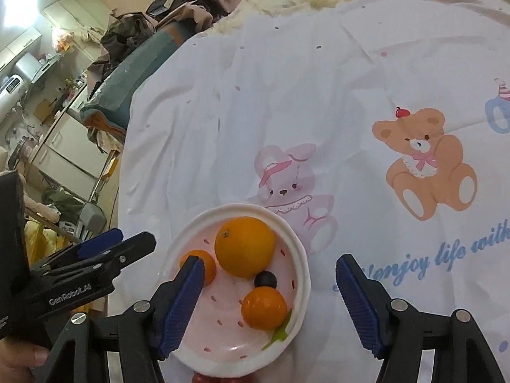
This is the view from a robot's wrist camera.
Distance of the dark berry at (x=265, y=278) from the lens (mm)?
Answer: ~233 mm
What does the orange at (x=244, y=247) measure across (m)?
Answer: ~0.060 m
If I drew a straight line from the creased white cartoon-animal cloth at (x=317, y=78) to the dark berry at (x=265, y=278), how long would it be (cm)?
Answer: ~30.1 cm
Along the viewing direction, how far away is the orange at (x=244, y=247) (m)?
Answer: ~0.223 m
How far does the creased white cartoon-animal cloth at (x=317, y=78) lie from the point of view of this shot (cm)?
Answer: ~33.7 cm
